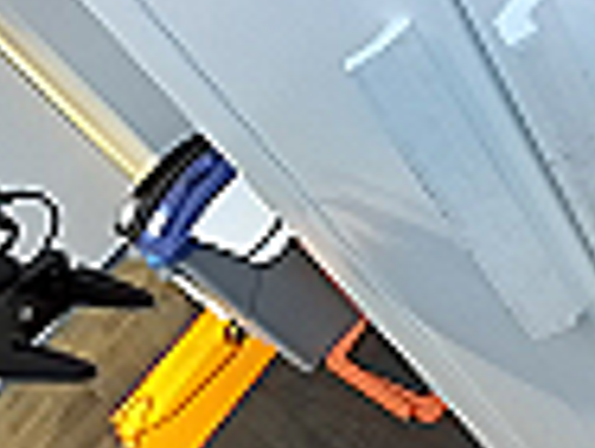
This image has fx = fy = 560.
Which of the surface at (585, 310) and the handles @ (470, 182) is at the greater distance from the camera?
=> The surface at (585, 310)
Is the surface at (278, 176) farther from the camera than the surface at (303, 284), or is it the other way around?
=> The surface at (303, 284)
Out of the surface at (111, 227) and the surface at (374, 252), which one is the farther away?
=> The surface at (111, 227)
what depth is the surface at (188, 137) at
=> 1.931 meters
Can you tell how far the surface at (355, 438) is from the camera?
=> 1.493 meters
What is the Euclidean distance between the handles @ (470, 182) and the surface at (111, 227)?
=> 2.009 meters
